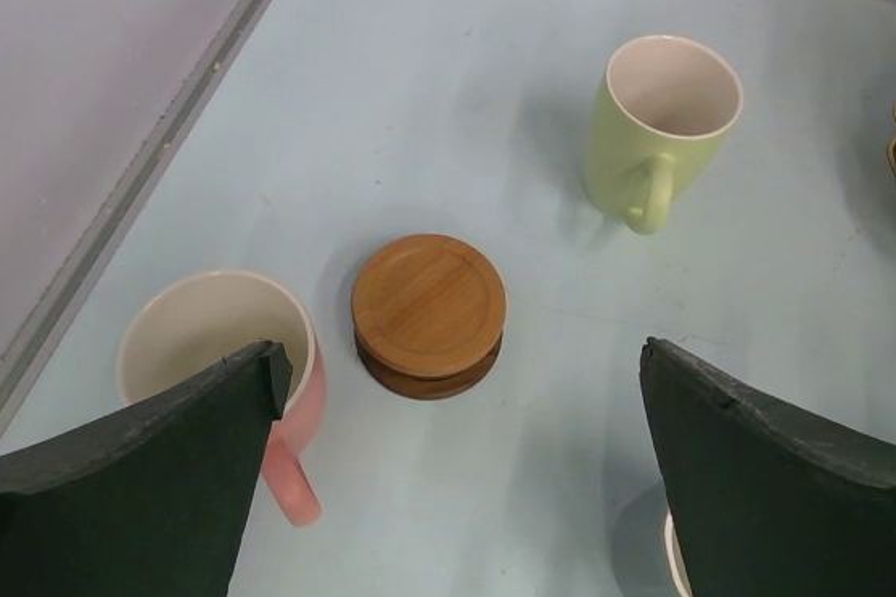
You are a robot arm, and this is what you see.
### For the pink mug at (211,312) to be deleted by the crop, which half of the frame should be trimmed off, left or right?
Left.

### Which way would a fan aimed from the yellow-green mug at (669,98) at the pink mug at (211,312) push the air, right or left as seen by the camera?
Left.

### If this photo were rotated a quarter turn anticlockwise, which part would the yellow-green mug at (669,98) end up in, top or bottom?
Top.

